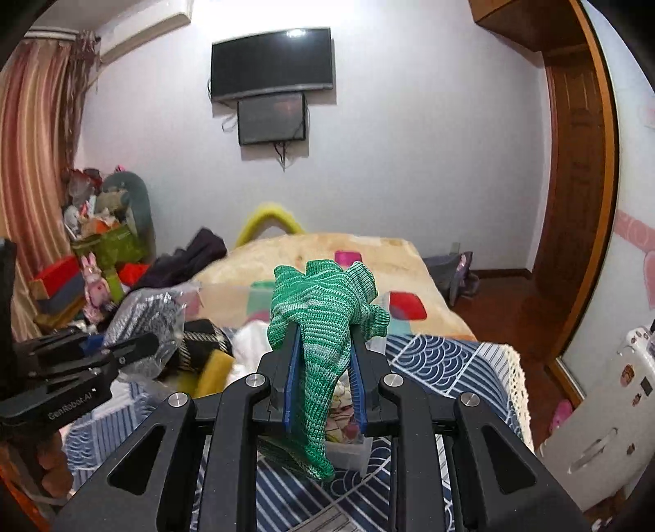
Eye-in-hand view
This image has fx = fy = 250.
Prompt: Length of the straight line joining the spot at pixel [344, 116] and the green glove at [324, 319]? Report lengths in meters.
Response: Approx. 1.49 metres.

